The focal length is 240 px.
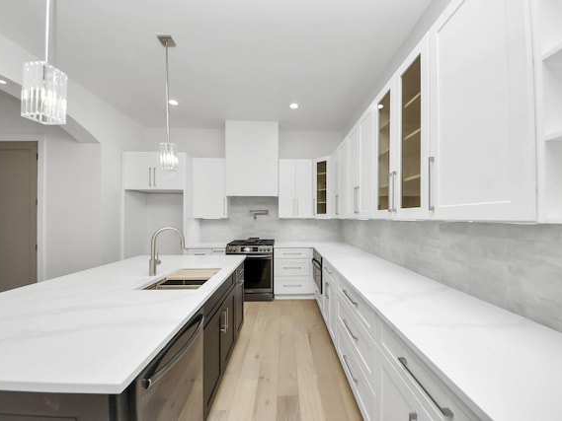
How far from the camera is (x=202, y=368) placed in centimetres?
142

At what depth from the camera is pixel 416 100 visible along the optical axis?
133cm

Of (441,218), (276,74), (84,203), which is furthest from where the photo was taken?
(84,203)

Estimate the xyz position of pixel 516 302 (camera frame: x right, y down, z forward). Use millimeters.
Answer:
(1069, 417, 1063)

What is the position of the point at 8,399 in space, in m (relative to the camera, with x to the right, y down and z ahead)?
(-0.80, 0.56, 0.75)

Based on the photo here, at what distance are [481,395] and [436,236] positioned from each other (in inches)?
48.9

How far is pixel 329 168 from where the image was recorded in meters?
3.73

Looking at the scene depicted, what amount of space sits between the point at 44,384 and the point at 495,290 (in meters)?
1.78

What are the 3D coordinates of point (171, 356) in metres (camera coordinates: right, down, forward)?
(-0.43, 0.58, 0.98)

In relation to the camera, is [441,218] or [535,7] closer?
[535,7]

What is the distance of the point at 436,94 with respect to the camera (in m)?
1.13

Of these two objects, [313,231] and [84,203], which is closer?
[84,203]

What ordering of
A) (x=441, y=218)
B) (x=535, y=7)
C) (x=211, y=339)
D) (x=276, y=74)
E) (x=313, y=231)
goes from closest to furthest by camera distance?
(x=535, y=7)
(x=441, y=218)
(x=211, y=339)
(x=276, y=74)
(x=313, y=231)

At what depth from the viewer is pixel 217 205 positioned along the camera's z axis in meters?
4.03

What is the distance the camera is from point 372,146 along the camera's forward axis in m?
1.96

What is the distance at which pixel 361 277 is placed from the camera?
1.75 m

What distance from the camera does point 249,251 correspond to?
374cm

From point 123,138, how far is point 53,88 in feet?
9.37

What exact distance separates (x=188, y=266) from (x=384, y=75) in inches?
107

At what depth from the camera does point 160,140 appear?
14.4 feet

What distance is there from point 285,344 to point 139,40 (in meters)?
3.18

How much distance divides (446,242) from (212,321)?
1629 mm

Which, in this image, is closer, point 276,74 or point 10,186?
point 276,74
